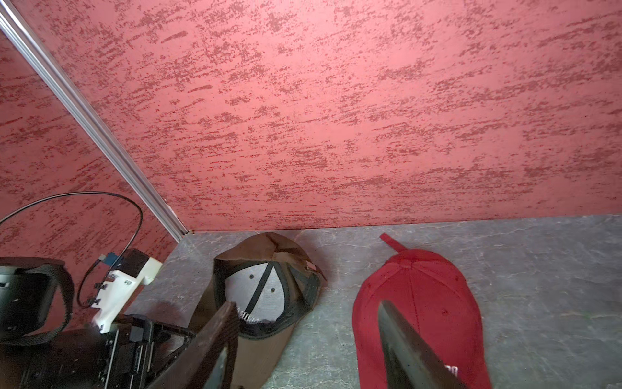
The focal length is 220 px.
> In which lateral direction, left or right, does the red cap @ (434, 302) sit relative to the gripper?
Right, judging by the image.
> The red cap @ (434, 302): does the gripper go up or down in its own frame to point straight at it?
It's down.
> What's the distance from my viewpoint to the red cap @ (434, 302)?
That's 27.9 centimeters.
